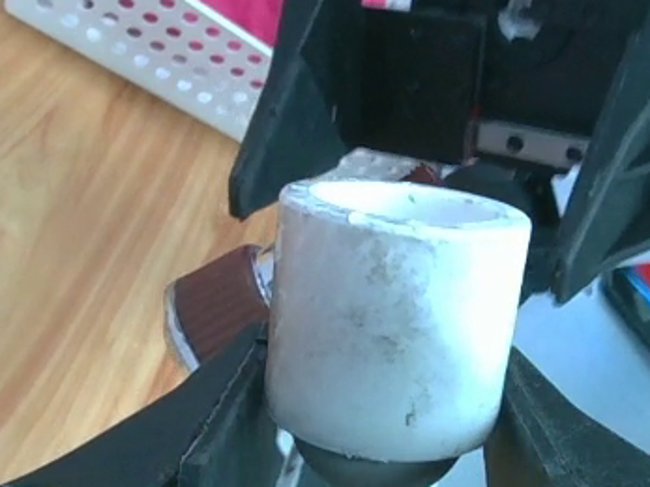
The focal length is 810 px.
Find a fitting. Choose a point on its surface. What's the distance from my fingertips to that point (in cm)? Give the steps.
Where the fingertips would meet: pixel (381, 351), depth ~ 14.9 cm
Fitting: pixel (396, 308), depth ~ 9.6 cm
Forward = object depth - fingertip depth = 9.6 - 14.9 = -5.3 cm
Right of the fingertips ~ 0.2 cm
Down from the fingertips ~ -1.2 cm
Distance = sqrt(forward**2 + right**2 + down**2) = sqrt((-5.3)**2 + 0.2**2 + (-1.2)**2) = 5.4 cm
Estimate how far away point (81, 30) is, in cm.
44.0
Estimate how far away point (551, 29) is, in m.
0.251
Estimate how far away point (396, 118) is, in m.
0.275
